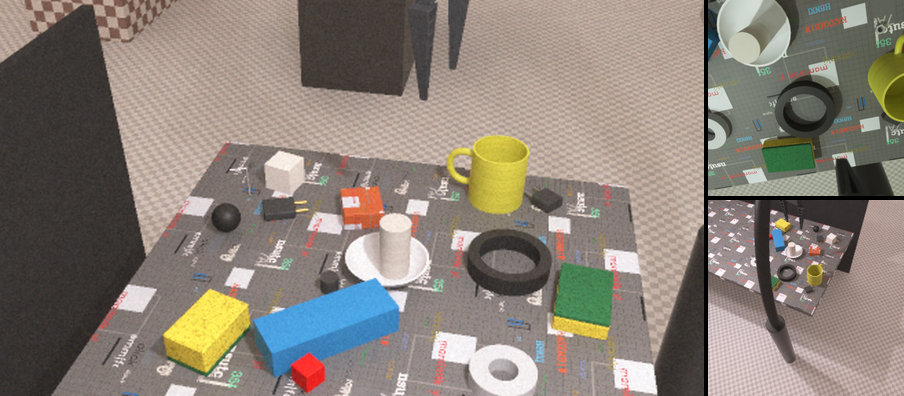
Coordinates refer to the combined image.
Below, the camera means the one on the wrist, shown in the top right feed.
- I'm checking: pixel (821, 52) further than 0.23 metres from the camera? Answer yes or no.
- yes
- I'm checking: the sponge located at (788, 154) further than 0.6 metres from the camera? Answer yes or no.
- no
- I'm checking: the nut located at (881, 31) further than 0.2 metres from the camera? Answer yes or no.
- yes
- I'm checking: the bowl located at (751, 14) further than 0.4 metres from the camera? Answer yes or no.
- no
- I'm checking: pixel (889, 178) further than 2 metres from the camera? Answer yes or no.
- no
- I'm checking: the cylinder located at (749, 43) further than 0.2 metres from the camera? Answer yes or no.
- yes
